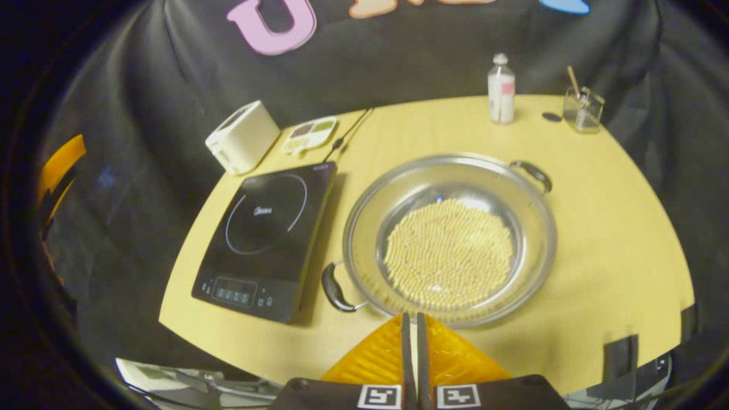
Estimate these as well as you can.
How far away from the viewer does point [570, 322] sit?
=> The depth is 19.7 cm.
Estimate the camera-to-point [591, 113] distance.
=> I'd say 34.5 cm.
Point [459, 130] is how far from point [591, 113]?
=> That's roughly 33.5 cm.
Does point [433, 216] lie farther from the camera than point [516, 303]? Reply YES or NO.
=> YES
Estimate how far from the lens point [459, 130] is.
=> Looks like 52.7 cm.
